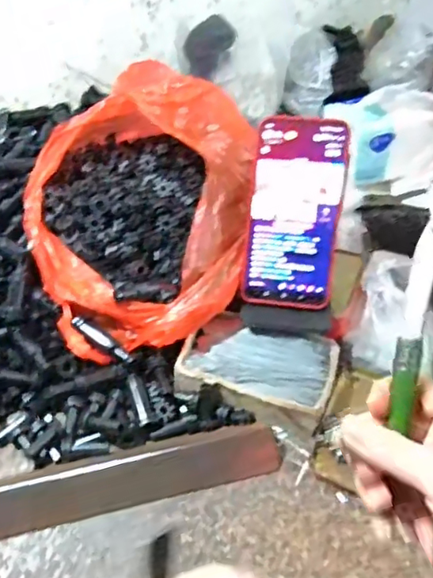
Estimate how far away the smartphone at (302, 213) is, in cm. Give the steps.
Edges: (307, 118), (286, 307)
Physical span parallel to the image plane ≈ 16.7 cm
Apparent span = √((307 - 286)² + (307 - 118)²) = 190 px
Focal length ≈ 560 px
Distance from the camera = focal length × physical span / apparent span = 560 × 16.7 / 190 = 49.2 cm
